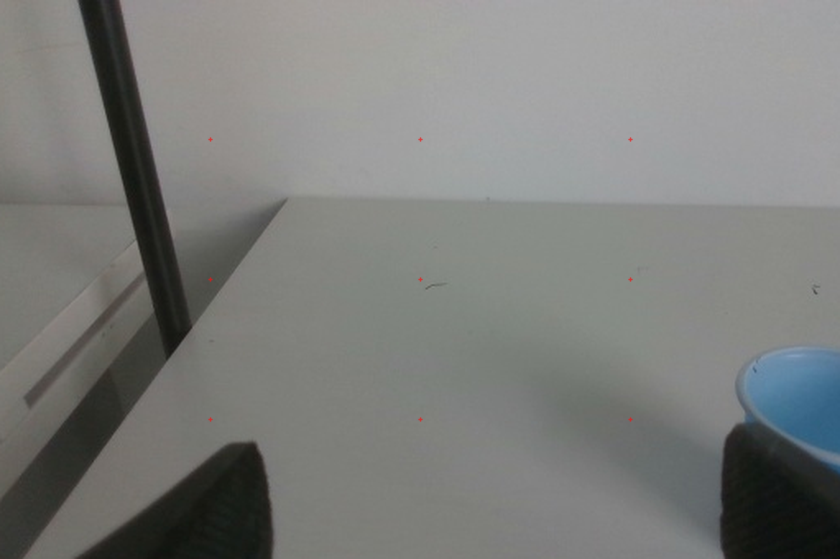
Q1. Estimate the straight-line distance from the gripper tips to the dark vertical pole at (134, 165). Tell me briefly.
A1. The fingertips are 37.6 cm from the dark vertical pole at (134, 165).

